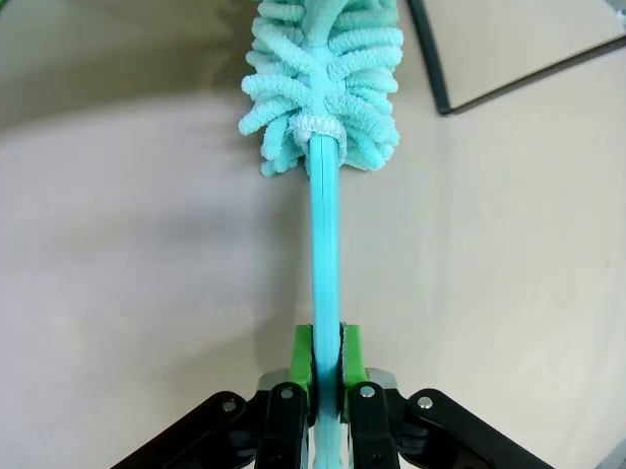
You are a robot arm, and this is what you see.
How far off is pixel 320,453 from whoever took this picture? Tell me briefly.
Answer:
0.119 metres.
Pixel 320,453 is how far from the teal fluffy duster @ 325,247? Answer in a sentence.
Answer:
That's roughly 0.077 metres.
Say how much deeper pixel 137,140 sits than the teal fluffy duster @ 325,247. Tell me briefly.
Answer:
Looks like 0.032 metres.
